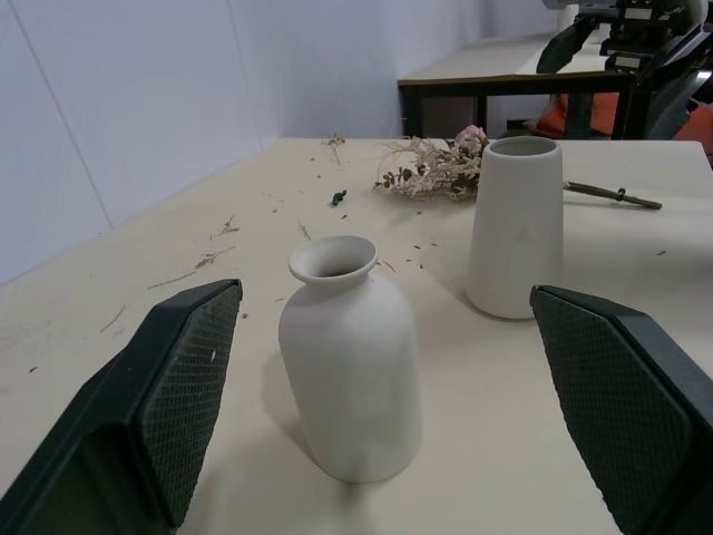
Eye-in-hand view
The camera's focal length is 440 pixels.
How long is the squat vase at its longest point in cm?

I'd say 14.0 centimetres.

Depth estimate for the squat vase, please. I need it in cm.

Somewhere near 20.9 centimetres.

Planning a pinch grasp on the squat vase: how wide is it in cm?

Approximately 6.7 centimetres.

